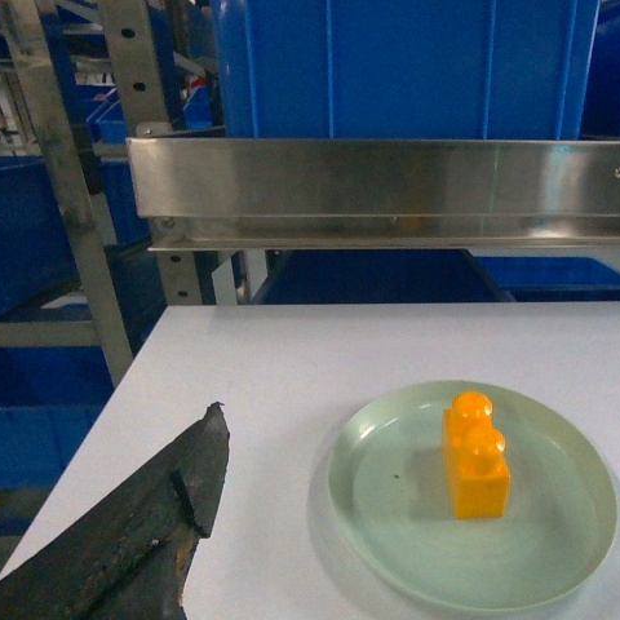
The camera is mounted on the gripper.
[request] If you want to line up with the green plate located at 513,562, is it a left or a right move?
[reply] Right for the green plate located at 513,562.
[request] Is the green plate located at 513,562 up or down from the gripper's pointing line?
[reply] You'd move down.
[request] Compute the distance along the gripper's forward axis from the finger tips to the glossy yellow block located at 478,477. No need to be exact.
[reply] Roughly 0.14 m.
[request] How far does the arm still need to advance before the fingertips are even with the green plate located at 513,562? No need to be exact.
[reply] The green plate located at 513,562: 0.11 m.
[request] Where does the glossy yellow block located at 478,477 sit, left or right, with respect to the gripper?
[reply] Looks like right.
